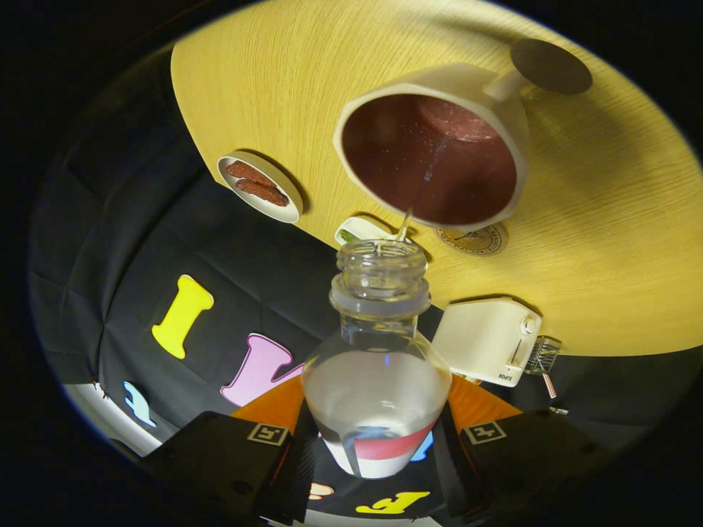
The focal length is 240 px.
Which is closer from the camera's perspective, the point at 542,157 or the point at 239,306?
the point at 542,157

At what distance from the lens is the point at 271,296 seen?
25.92 inches

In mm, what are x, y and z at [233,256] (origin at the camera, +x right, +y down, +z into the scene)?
(-365, -28, 682)

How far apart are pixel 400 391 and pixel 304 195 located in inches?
15.53

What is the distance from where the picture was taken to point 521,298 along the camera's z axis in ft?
1.157

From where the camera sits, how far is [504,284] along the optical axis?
0.346m

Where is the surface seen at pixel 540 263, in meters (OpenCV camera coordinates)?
(0.242, -0.004, 0.240)

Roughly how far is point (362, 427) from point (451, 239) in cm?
28.6

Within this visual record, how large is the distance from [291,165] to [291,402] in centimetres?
34.9

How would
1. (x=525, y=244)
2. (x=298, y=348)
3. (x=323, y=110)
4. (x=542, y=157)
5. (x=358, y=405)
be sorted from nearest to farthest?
(x=358, y=405) < (x=542, y=157) < (x=323, y=110) < (x=525, y=244) < (x=298, y=348)

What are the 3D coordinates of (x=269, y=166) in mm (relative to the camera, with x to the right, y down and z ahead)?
(-134, -177, 340)

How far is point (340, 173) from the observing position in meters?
0.302

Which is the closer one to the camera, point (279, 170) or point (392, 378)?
point (392, 378)

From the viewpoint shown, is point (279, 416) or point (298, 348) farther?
point (298, 348)

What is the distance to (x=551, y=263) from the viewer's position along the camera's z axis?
227mm

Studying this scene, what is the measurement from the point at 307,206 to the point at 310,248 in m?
0.268

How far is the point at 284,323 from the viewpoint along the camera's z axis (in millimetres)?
642

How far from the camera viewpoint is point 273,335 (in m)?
0.631

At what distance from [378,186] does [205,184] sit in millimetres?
897

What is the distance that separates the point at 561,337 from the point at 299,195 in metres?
0.698

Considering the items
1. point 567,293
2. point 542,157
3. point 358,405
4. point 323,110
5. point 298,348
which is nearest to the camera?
point 358,405

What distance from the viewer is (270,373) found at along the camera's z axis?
601 millimetres

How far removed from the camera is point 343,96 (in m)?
0.167
